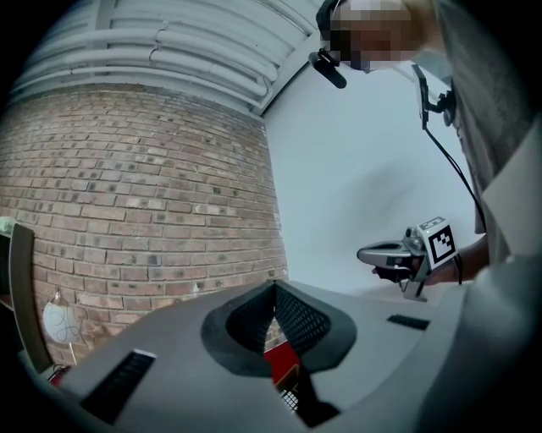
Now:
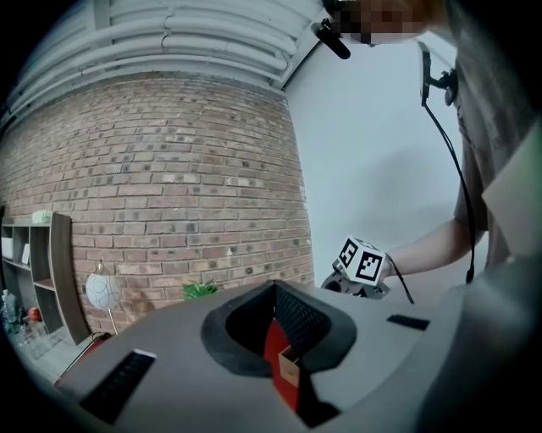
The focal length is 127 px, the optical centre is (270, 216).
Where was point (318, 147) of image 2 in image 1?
[292, 174]
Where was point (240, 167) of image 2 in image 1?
[211, 193]
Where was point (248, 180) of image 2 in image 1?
[219, 208]
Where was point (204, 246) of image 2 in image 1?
[167, 281]
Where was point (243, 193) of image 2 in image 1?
[212, 222]
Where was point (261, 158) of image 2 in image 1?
[234, 184]
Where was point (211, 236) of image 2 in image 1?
[175, 270]
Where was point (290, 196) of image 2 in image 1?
[264, 224]
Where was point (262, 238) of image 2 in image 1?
[233, 271]
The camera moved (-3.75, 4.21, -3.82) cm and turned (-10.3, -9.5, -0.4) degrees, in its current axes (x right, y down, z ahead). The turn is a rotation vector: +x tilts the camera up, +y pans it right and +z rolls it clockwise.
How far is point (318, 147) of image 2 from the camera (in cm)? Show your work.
Match in image 1: (292, 174)
Lens distortion: too large to triangulate
Depth by eye ≈ 76.8 cm
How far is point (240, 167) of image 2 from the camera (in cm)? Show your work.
Match in image 1: (211, 193)
Lens distortion: small
Without the rotation = (211, 193) rotated by (10.3, 9.5, 0.4) degrees = (233, 170)
Shift in x = 233 − 240 = -7 px, too small to triangulate
Depth by eye ≈ 68.6 cm
